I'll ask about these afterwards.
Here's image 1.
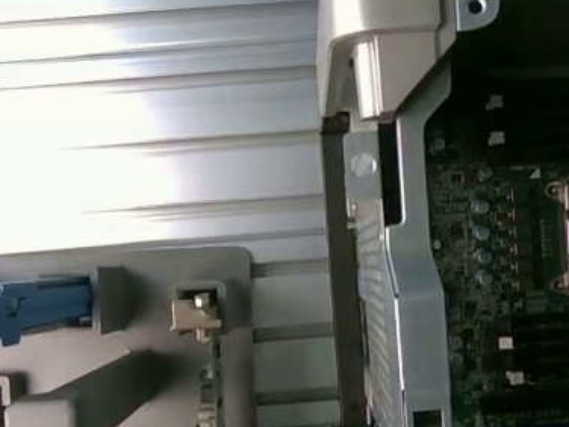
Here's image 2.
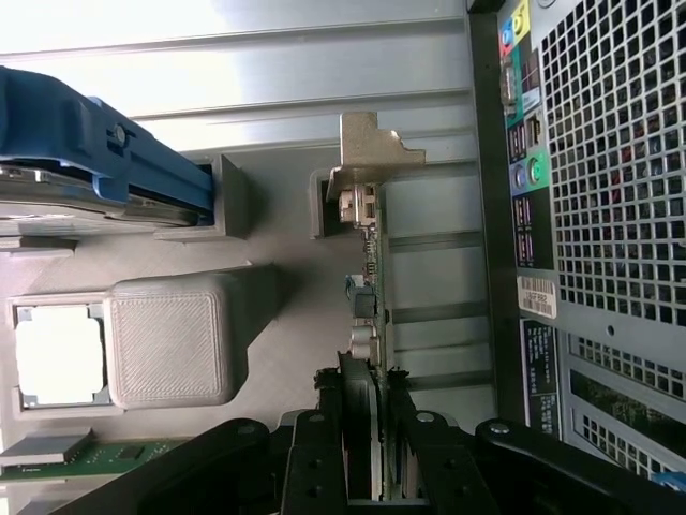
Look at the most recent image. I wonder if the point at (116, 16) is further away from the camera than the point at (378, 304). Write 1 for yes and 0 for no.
1
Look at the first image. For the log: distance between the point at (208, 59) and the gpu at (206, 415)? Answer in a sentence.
Measured point to point, the point at (208, 59) and the gpu at (206, 415) are 214mm apart.
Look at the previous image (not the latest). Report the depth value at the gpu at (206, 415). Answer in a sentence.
The gpu at (206, 415) appears at a camera distance of 289mm.
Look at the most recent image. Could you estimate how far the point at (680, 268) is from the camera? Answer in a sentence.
The estimated depth of the point at (680, 268) from the camera is 117mm.
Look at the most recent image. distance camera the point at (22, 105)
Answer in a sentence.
The point at (22, 105) appears at a camera distance of 74mm.
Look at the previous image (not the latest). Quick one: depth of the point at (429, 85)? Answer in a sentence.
The camera is separated from the point at (429, 85) by 216mm.
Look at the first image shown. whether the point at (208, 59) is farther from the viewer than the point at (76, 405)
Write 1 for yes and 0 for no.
1
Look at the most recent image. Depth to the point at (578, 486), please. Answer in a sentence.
The camera is separated from the point at (578, 486) by 82mm.
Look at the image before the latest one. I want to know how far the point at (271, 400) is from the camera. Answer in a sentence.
Along the camera's viewing axis, the point at (271, 400) is 362mm out.
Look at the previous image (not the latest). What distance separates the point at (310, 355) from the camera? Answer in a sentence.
Seen from the camera, the point at (310, 355) lies at a depth of 362mm.
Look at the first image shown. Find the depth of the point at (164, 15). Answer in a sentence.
Looking through the camera, the point at (164, 15) is about 385mm away.
